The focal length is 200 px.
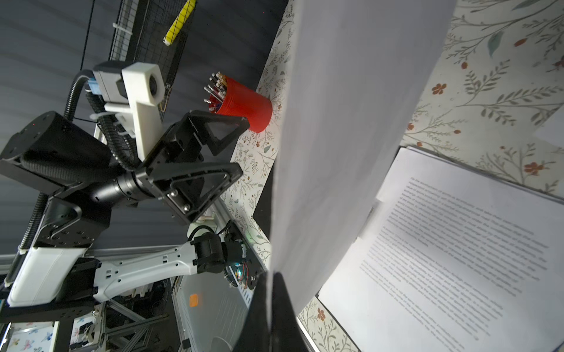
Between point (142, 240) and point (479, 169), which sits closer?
point (479, 169)

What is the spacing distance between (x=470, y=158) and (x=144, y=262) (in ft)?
2.007

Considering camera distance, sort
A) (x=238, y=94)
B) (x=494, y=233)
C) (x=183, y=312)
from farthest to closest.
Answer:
(x=183, y=312)
(x=238, y=94)
(x=494, y=233)

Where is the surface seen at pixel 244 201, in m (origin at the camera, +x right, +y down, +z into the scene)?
(-0.089, 0.087, 0.630)

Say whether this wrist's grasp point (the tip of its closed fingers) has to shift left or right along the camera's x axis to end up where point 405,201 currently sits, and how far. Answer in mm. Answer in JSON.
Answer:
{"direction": "right", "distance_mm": 204}

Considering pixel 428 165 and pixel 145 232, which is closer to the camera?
pixel 428 165

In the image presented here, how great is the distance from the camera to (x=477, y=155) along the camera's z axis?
25.6cm

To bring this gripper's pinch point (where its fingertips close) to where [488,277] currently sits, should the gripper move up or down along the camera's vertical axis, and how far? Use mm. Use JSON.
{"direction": "down", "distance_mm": 65}

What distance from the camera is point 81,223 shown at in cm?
24.2

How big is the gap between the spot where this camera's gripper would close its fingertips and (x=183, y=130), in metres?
0.211

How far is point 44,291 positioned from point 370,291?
1.744ft

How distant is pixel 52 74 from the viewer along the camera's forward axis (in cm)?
44.6

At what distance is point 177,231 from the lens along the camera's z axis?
0.806 m

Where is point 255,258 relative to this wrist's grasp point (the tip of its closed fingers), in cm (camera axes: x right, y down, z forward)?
(-4.5, 17.0, 44.5)

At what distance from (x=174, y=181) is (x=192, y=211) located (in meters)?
0.036

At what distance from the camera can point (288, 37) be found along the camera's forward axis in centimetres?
58.6

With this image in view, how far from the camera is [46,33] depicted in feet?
1.373

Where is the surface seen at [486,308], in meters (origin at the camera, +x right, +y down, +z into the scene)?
(0.246, 0.147, 0.227)

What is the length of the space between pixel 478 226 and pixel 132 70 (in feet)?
1.335

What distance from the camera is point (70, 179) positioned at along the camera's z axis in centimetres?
20.7

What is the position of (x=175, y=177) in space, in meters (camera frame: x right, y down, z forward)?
(-0.089, 0.004, 0.184)

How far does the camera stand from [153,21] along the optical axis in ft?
1.627

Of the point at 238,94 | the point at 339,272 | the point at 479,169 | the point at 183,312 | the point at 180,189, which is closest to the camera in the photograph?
the point at 180,189

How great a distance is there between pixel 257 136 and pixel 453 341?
1.830 feet

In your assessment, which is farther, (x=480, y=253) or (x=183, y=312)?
(x=183, y=312)

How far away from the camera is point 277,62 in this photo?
60.6cm

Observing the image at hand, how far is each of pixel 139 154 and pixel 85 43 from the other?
46.0 centimetres
